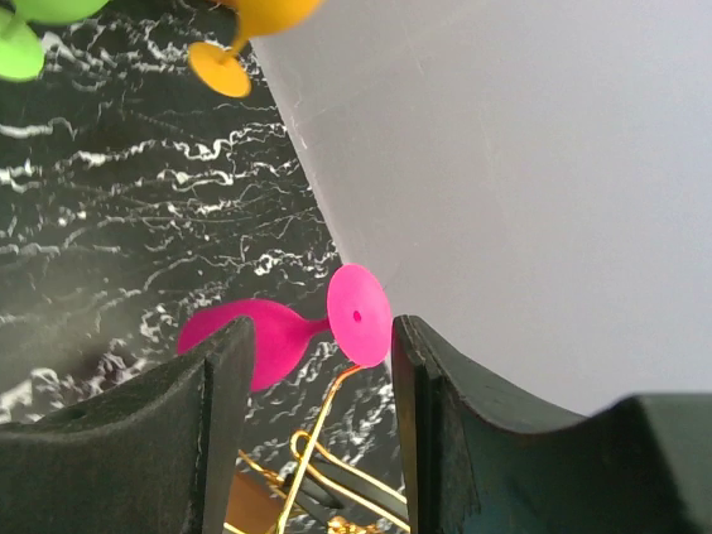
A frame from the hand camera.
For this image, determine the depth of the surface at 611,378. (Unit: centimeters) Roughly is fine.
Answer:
73 centimetres
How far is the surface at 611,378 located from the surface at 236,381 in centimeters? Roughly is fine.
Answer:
74 centimetres
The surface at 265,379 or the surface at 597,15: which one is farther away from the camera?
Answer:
The surface at 597,15
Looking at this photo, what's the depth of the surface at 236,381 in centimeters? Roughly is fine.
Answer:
12 centimetres
